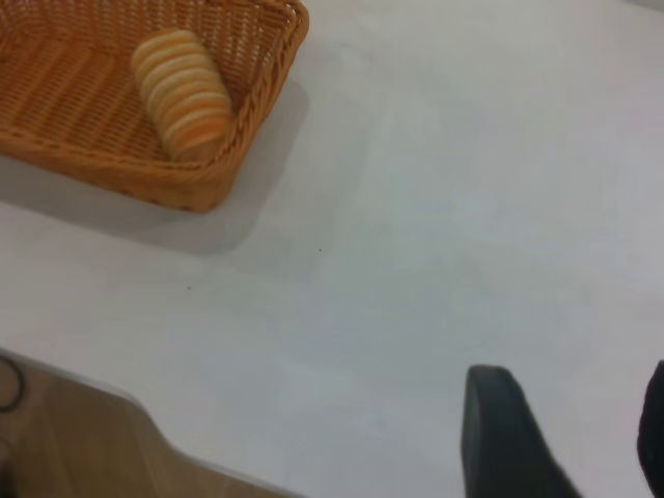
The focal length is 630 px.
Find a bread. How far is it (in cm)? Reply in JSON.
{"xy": [186, 95], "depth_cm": 46.8}
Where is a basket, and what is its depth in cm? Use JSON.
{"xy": [198, 182], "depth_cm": 40.4}
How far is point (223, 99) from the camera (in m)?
0.47
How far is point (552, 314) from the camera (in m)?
0.48
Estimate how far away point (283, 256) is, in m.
0.48
